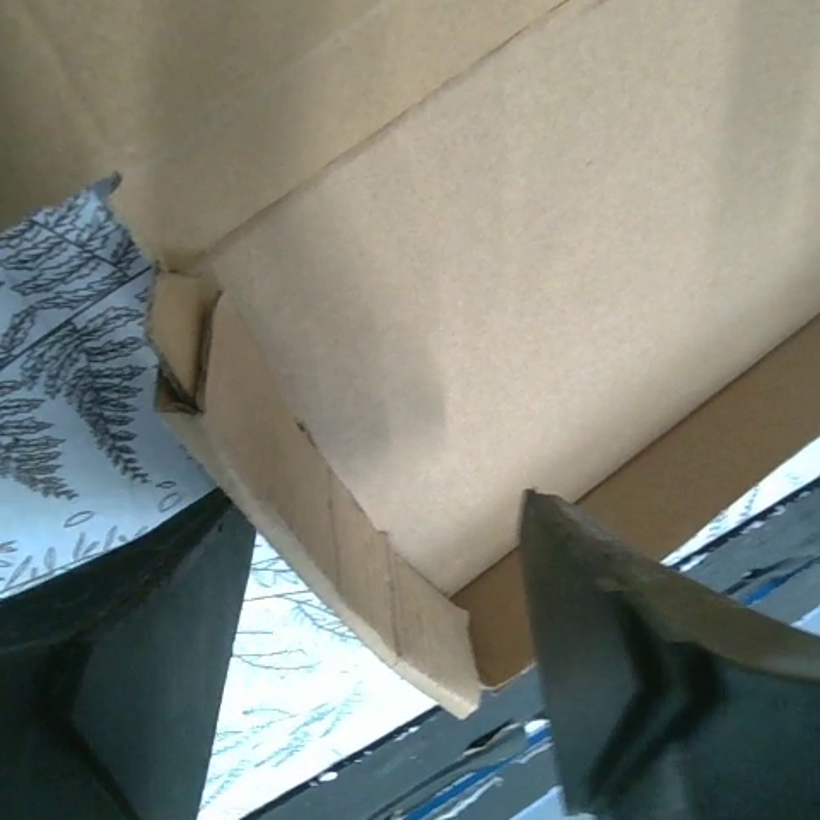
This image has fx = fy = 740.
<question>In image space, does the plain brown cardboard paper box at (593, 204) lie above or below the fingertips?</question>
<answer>above</answer>
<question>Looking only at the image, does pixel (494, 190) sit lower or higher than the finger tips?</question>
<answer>higher</answer>
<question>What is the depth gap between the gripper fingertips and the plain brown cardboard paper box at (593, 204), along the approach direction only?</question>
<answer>53 mm</answer>
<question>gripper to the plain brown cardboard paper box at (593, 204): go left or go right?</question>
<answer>right</answer>
